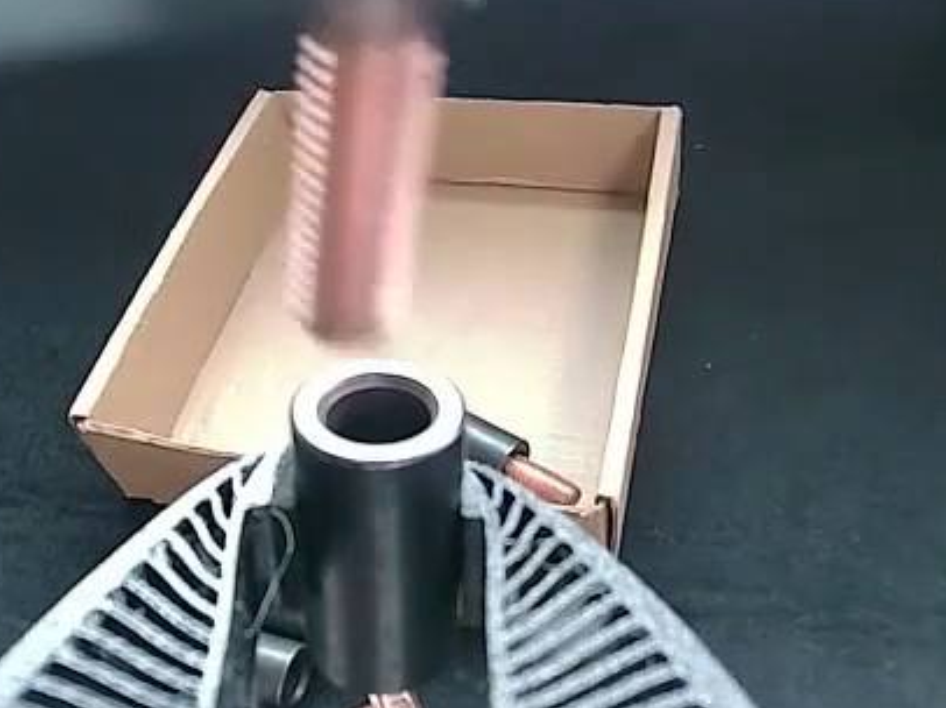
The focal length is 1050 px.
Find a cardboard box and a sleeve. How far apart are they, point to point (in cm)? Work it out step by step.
Cardboard box: at (644, 287), depth ~ 30.3 cm
Sleeve: at (371, 569), depth ~ 11.8 cm
Difference across the image ~ 7.7 cm
Depth difference = 30.3 - 11.8 = 18.5 cm
Total distance = sqrt(difference across the image**2 + depth difference**2) = sqrt(7.7**2 + 18.5**2) = 20.0 cm
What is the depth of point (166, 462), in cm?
30.1
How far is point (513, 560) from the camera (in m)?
0.11
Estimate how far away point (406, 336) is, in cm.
35.7
